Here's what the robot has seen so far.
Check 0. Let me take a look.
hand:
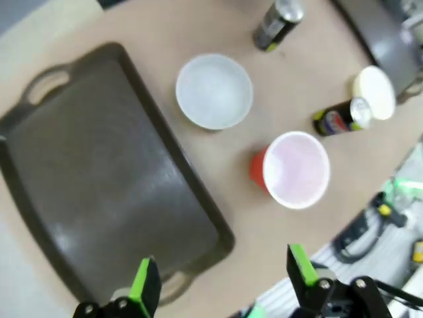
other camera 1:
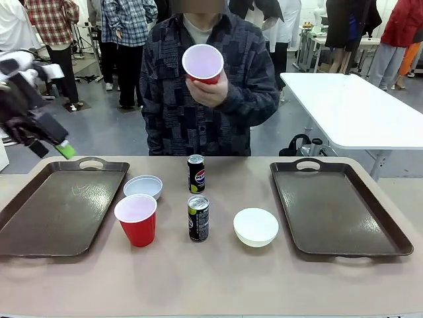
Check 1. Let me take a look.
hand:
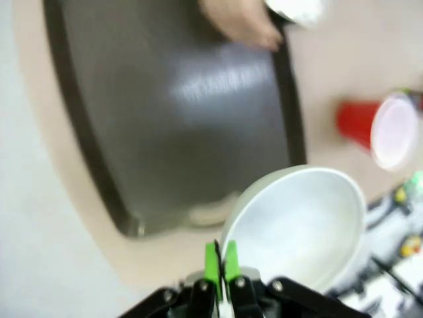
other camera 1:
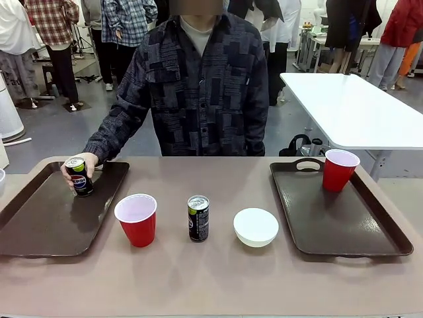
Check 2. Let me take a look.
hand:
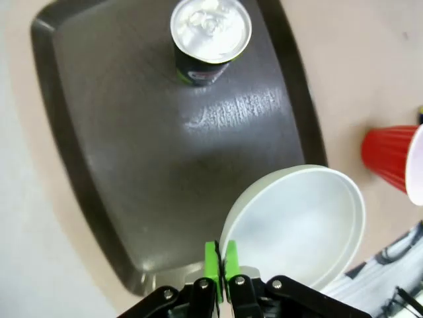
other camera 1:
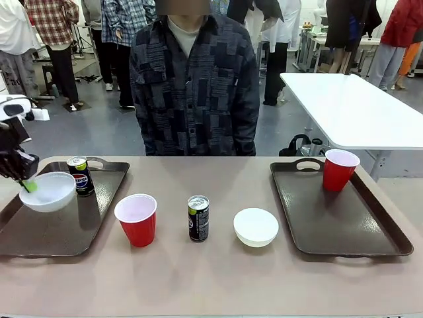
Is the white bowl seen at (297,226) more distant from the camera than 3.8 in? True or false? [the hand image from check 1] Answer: True
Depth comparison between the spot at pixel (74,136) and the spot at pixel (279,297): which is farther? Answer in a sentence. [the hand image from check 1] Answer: The spot at pixel (74,136) is further.
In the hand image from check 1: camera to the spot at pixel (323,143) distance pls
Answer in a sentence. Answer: It's roughly 14.0 in from the lens.
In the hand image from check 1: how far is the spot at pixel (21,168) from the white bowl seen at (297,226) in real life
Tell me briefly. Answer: Roughly 13.8 in.
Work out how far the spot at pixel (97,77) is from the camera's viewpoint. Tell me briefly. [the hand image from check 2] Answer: 8.9 in or so.
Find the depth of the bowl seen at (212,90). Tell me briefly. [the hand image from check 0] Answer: Estimated at 14.9 in.
